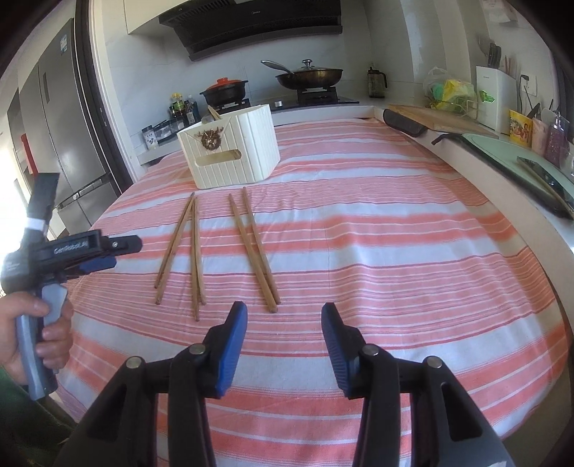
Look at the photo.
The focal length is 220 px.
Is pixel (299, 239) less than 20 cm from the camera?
No
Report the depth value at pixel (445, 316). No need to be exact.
14 cm
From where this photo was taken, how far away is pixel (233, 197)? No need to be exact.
35 cm
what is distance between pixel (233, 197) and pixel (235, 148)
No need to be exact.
8 cm
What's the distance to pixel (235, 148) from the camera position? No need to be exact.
33 cm
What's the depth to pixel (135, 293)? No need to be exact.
22 cm
